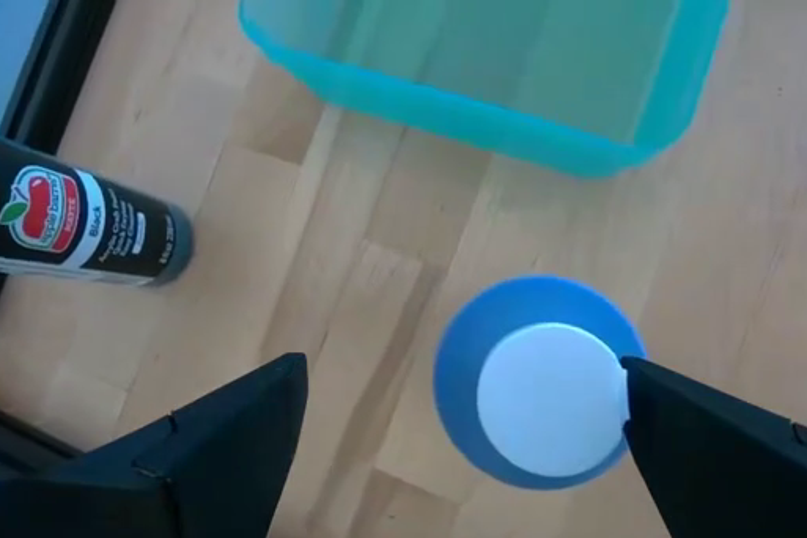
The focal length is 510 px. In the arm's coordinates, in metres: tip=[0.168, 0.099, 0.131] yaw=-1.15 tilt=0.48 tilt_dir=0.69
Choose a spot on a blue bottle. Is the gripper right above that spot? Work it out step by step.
Blue bottle: at (540, 383)
Spot straight below the gripper: (459, 377)
Gap right in the picture ≈ 0.015 m
Gap up in the picture ≈ 0.000 m
Picture right, in the arm's axes = (cos(yaw), sin(yaw)) = (cos(-1.15), sin(-1.15)) = (0.408, -0.913)
Picture up, in the arm's axes = (-sin(yaw), cos(yaw)) = (0.913, 0.408)
Move = gap right × picture right + gap up × picture up = 0.015 × (0.408, -0.913) + 0.000 × (0.913, 0.408) = (0.006, -0.014) m
New position = tip + move = (0.168, 0.099) + (0.006, -0.014) = (0.174, 0.085) m
Length of the move = √(0.006² + (-0.014)²) = 0.015 m
Lined up (within 0.02 m)? 0.015 < 0.02, so yes
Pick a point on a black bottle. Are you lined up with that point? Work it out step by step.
Black bottle: at (70, 228)
Spot straight below the gripper: (459, 377)
Gap right in the picture ≈ -0.153 m
Gap up in the picture ≈ 0.052 m
Picture right, in the arm's axes = (cos(yaw), sin(yaw)) = (cos(-1.15), sin(-1.15)) = (0.408, -0.913)
Picture up, in the arm's axes = (-sin(yaw), cos(yaw)) = (0.913, 0.408)
Move = gap right × picture right + gap up × picture up = -0.153 × (0.408, -0.913) + 0.052 × (0.913, 0.408) = (-0.015, 0.161) m
New position = tip + move = (0.168, 0.099) + (-0.015, 0.161) = (0.153, 0.260) m
Length of the move = √((-0.015)² + 0.161²) = 0.162 m
Lined up (within 0.02 m)? 0.162 ≥ 0.02, so no
